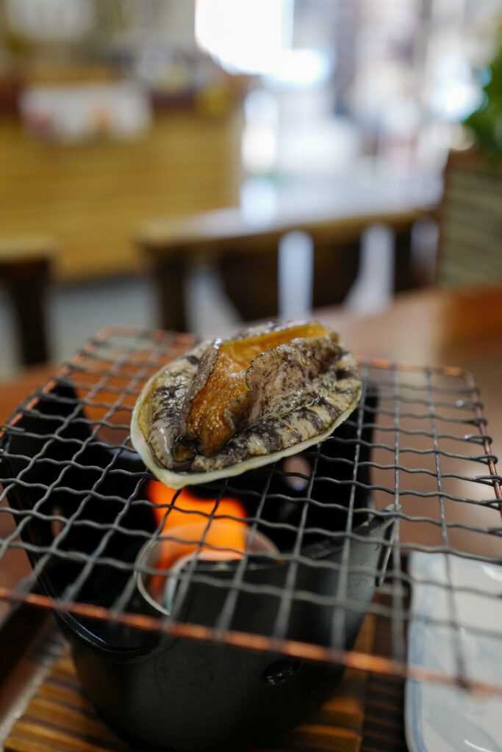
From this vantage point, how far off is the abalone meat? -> 35.6 centimeters
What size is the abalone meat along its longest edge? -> 9.0 centimeters
